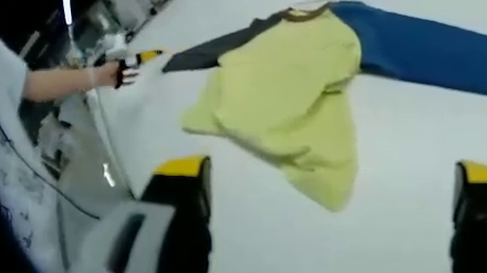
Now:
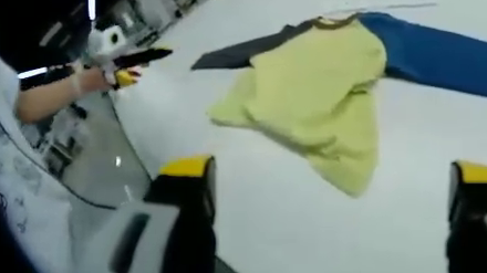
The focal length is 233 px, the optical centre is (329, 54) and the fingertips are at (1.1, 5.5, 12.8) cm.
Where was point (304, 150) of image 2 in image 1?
[278, 161]
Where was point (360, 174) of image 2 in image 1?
[338, 186]
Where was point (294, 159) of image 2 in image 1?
[268, 170]
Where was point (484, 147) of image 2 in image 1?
[473, 147]
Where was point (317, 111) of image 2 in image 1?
[288, 115]
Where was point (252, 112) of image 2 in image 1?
[222, 118]
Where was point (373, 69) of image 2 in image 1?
[347, 64]
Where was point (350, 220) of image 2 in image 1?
[331, 236]
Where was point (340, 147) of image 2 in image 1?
[314, 157]
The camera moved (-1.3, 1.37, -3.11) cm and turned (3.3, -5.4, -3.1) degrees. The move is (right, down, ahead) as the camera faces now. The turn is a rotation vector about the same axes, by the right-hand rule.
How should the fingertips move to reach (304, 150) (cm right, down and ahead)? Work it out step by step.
In image 1: (278, 161)
Lens distortion: too large to triangulate
Estimated depth: about 28.4 cm
Right of the camera: about -3.2 cm
Down from the camera: about 12.7 cm
From the fingertips = (right, down, depth) - fingertips = (-3.2, 12.7, 28.4) - (1.1, 5.5, 12.8) = (-4.3, 7.2, 15.6) cm
Between the fingers? no
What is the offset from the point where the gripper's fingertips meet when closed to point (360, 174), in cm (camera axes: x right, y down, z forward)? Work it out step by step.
In image 1: (338, 186)
Lens distortion: too large to triangulate
Estimated depth: about 23.2 cm
Right of the camera: about 3.4 cm
Down from the camera: about 13.3 cm
From the fingertips = (right, down, depth) - fingertips = (3.4, 13.3, 23.2) - (1.1, 5.5, 12.8) = (2.3, 7.8, 10.4) cm
Between the fingers? no
